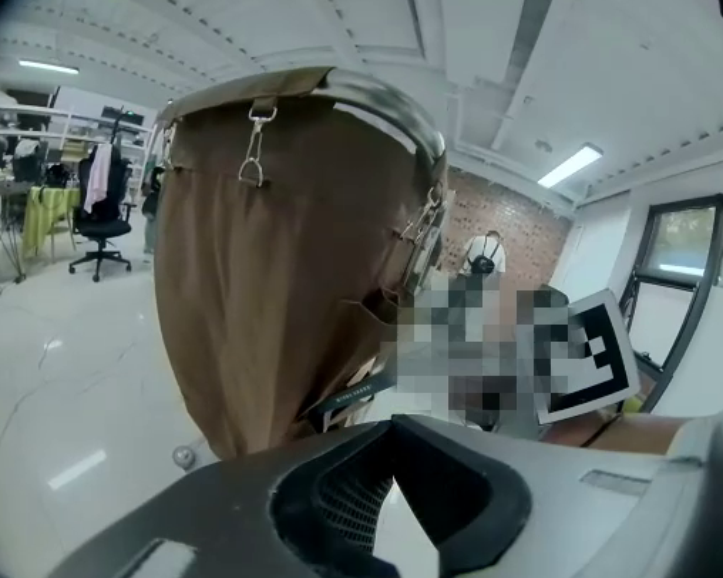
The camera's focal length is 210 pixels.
Prompt: how far behind the brown cart located at (279, 279), depth-wise, is the spot at pixel (215, 265)?
Response: 6.7 centimetres

Prompt: As seen in the photo, which lies farther from the camera: the spot at pixel (463, 238) or the spot at pixel (299, 295)?
Response: The spot at pixel (463, 238)

Prompt: Estimate the distance from the camera to the spot at pixel (268, 414).
Response: 20.7 centimetres

Prompt: Could you estimate how far the spot at pixel (301, 301) is from the camera?
Response: 16.5 centimetres

Prompt: The spot at pixel (273, 329) is it farther from camera than the spot at pixel (460, 163)? Return a boolean.
Response: False

